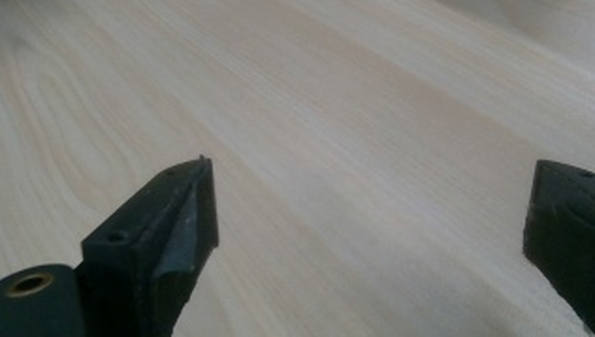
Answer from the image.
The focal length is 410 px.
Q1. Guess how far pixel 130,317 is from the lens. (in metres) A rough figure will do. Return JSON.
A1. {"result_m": 0.07}

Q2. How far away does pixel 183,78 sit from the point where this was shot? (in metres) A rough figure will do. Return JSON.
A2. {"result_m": 0.21}

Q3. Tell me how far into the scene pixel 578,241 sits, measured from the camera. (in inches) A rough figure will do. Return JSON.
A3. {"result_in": 3}

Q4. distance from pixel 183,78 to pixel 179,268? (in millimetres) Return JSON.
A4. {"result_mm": 154}

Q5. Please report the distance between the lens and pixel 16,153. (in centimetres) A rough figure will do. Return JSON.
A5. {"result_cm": 21}

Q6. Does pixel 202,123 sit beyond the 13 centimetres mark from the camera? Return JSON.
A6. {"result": true}

